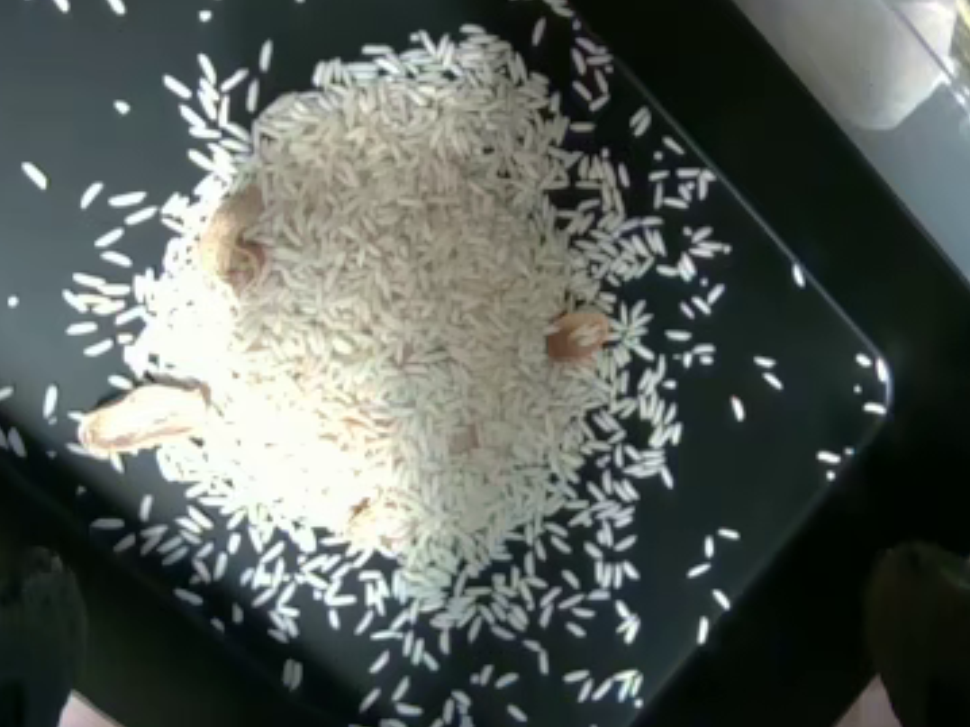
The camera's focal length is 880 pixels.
In the gripper's own frame, where vertically is the black tray at pixel [782, 663] compared with the gripper's line of pointing?
A: up: 11 cm
B: down: 11 cm
B
Sideways adjustment for the black tray at pixel [782, 663]?
A: left: 8 cm
B: right: 8 cm
B
How far ahead of the fingertips is the black tray at pixel [782, 663], measured along the gripper's pointing direction?
A: 4 cm
B: 9 cm
B
